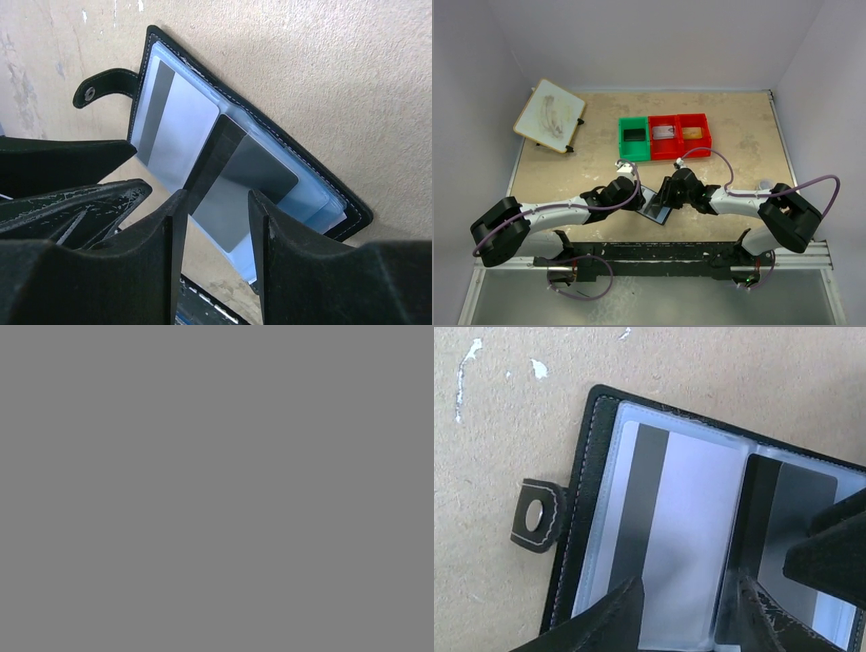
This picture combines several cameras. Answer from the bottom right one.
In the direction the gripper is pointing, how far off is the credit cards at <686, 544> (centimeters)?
Approximately 2.6 centimeters.
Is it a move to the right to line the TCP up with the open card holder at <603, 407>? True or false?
False.
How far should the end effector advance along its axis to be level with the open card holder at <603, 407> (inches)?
Approximately 2.2 inches.
